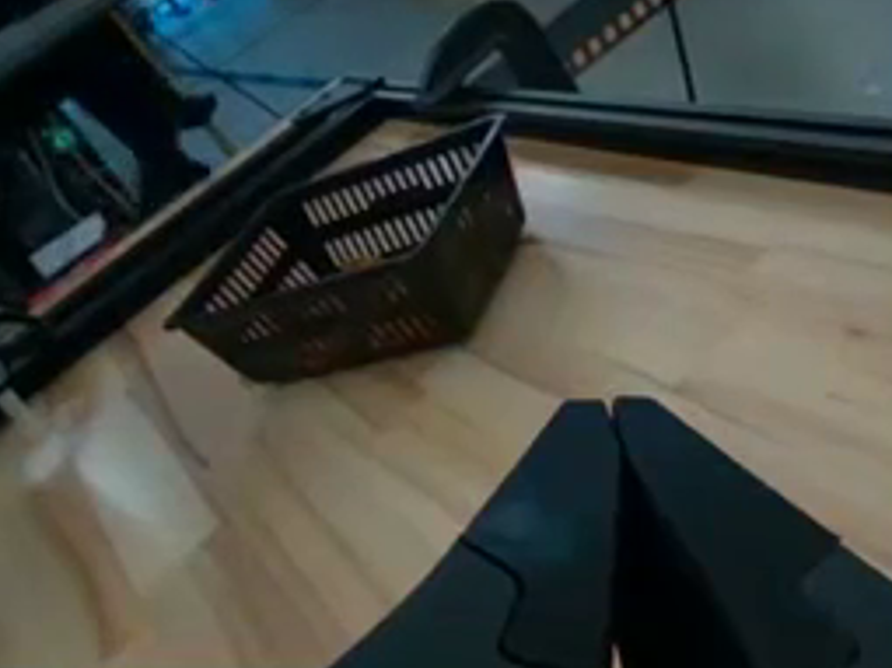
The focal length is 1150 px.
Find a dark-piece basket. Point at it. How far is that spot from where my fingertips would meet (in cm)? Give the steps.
Where the fingertips would meet: pixel (602, 441), depth ≈ 10.9 cm
Dark-piece basket: pixel (362, 274), depth ≈ 47.1 cm
Forward = object depth − fingertip depth = 47.1 − 10.9 = 36.2 cm
Right of the fingertips ≈ -6.4 cm
Down from the fingertips ≈ -0.7 cm
Distance = √(forward² + right² + down²) = √(36.2² + (-6.4)² + (-0.7)²) = 36.8 cm
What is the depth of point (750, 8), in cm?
315.7
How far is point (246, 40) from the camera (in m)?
5.02
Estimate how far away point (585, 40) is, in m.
3.62
